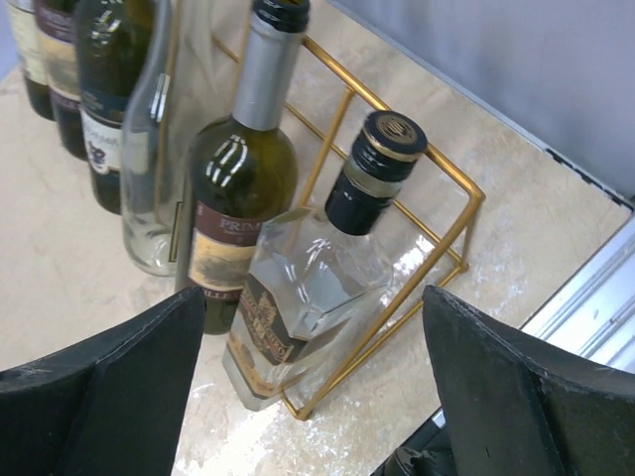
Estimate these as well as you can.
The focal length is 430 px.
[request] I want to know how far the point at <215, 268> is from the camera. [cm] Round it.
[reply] 31 centimetres.
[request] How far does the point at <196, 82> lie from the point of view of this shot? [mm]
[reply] 290 millimetres.
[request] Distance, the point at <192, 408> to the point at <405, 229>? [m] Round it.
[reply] 0.27 metres.
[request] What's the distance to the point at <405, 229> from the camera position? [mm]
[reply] 399 millimetres.
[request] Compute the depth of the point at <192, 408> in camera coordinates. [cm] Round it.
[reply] 42 centimetres.
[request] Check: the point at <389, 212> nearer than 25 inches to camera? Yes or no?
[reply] Yes.
